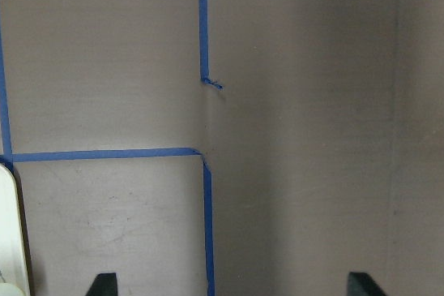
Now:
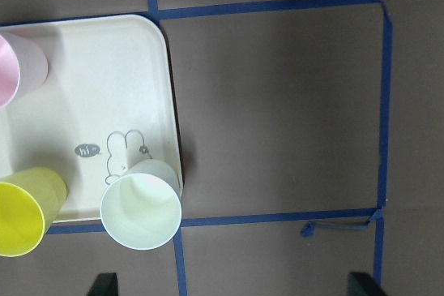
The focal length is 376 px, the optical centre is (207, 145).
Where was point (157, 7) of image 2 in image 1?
[11, 151]
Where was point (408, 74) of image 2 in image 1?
[227, 212]
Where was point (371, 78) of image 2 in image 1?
[196, 215]
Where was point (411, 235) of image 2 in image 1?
out of view
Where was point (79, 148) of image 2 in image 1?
out of view
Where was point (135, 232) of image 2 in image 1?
out of view
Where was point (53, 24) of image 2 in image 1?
out of view
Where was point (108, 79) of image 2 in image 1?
out of view
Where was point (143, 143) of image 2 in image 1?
out of view
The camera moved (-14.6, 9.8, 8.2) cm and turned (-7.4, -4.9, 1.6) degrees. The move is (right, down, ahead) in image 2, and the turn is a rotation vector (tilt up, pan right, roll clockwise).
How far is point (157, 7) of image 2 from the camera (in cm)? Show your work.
Same point in image 1: (11, 151)
Lens distortion: small
Corrected for the turn = (11, 151) rotated by (7.4, 4.9, -1.6) degrees = (49, 108)
Disparity in x = 49 - 157 = -108 px
Pixels from centre = 49 - 207 = -158 px
Depth = (focal length × move right - pixels from centre × move ahead) / disparity = (376 × (-14.6) - (-158) × 8.2) / (-108) = (-5489.6 - (-1295.6)) / (-108) = -4194 / (-108) = 38.8 cm
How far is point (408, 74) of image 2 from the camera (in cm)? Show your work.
Same point in image 1: (227, 212)
Lens distortion: small
Corrected for the turn = (227, 212) rotated by (7.4, 4.9, -1.6) degrees = (260, 162)
Disparity in x = 260 - 408 = -148 px
Pixels from centre = 260 - 207 = 53 px
Depth = (focal length × move right - pixels from centre × move ahead) / disparity = (376 × (-14.6) - 53 × 8.2) / (-148) = (-5489.6 - 434.6) / (-148) = -5924.2 / (-148) = 40.0 cm
